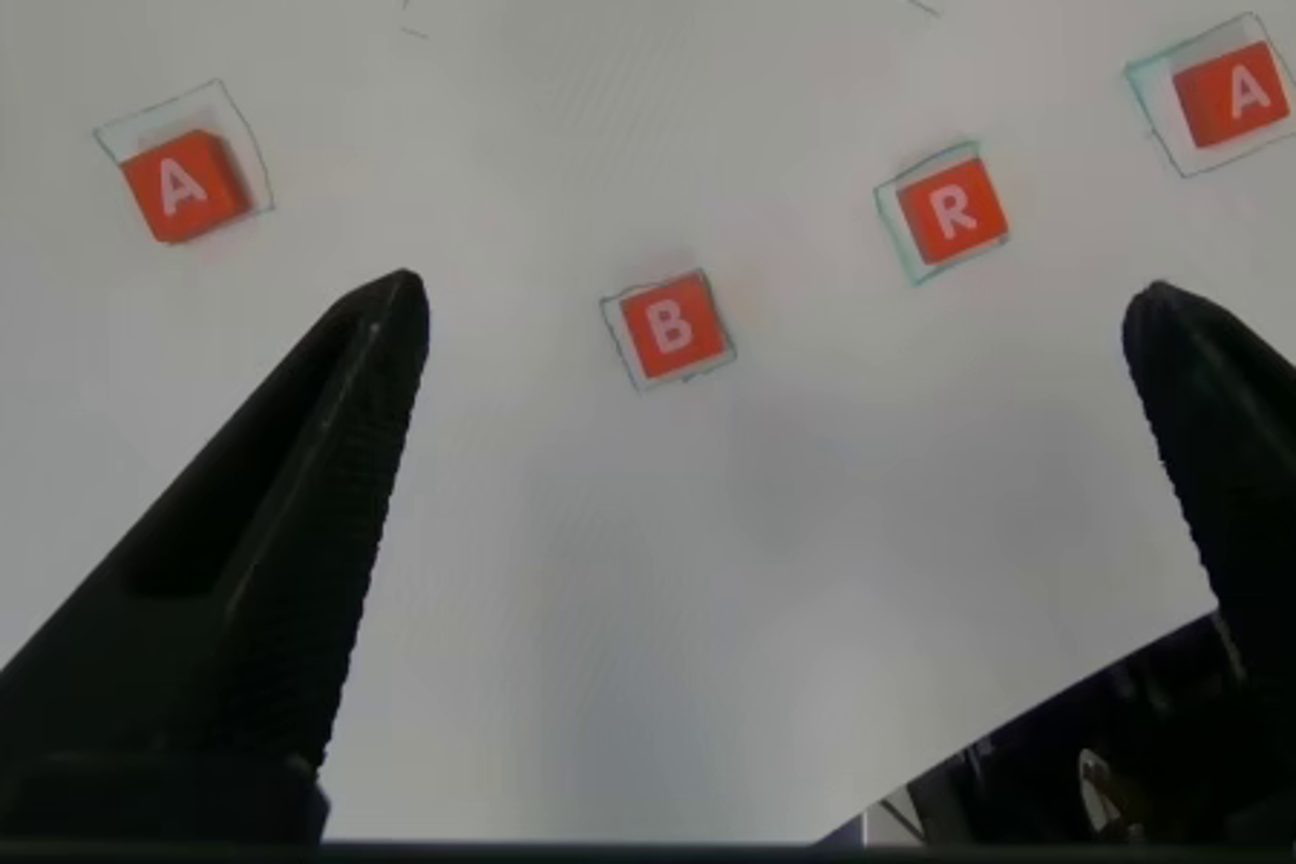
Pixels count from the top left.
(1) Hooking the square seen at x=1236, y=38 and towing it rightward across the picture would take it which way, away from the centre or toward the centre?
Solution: away from the centre
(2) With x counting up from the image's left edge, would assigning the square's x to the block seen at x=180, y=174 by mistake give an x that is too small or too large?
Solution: too large
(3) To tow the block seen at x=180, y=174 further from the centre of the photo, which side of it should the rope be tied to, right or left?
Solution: left
